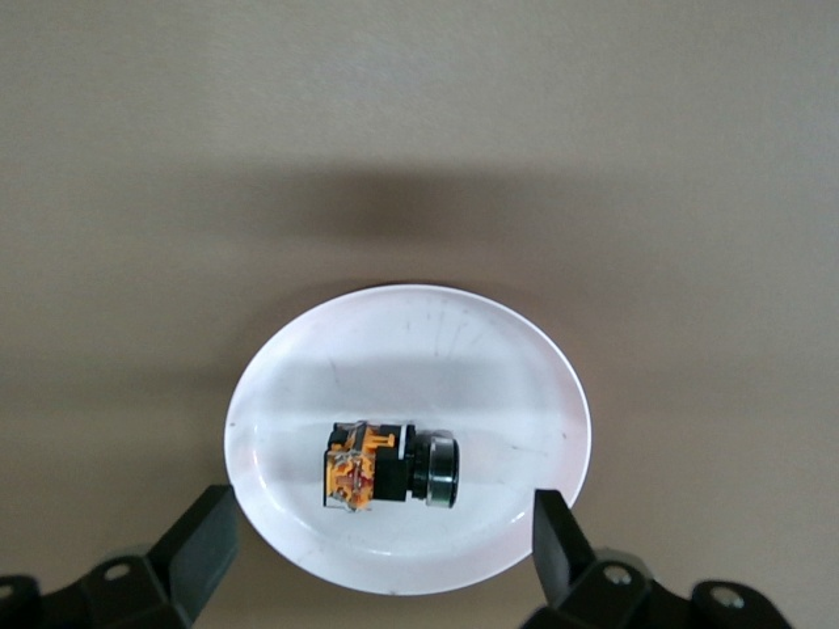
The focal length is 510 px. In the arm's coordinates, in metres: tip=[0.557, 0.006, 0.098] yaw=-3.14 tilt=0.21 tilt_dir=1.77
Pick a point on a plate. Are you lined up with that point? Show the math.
Plate: pixel (429, 357)
Where the gripper would land: (391, 371)
Gap right in the image ≈ 0.019 m
Gap up in the image ≈ 0.008 m
Image right, in the arm's axes = (cos(yaw), sin(yaw)) = (cos(-3.14), sin(-3.14)) = (-1.000, -0.002)
Image up, in the arm's axes = (-sin(yaw), cos(yaw)) = (0.002, -1.000)
Move = gap right × image right + gap up × image up = 0.019 × (-1.000, -0.002) + 0.008 × (0.002, -1.000) = (-0.019, -0.008) m
Target = tip + move = (0.557, 0.006) + (-0.019, -0.008) = (0.538, -0.002) m
Length of the move = √((-0.019)² + (-0.008)²) = 0.021 m
Lined up (within 0.02 m)? 0.021 ≥ 0.02, so no
